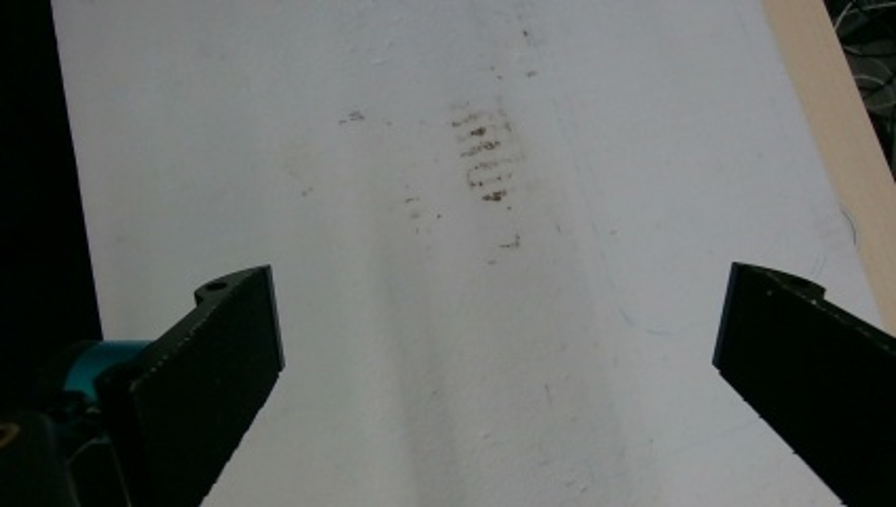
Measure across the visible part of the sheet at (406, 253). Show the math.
True span ~ 51.7 cm
Edge pixels: (91, 253), (856, 253)
Span in pixels = 856 - 91 = 765 px
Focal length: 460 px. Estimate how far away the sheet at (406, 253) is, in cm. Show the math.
Distance = focal length * true span / span in pixels = 460 * 51.7 / 765 = 31.1 cm
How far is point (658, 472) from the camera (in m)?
0.29
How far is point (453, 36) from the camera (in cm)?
31.3
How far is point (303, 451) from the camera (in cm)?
25.9
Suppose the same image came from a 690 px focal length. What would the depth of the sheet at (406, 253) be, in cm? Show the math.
Distance = focal length * true span / span in pixels = 690 * 51.7 / 765 = 46.6 cm
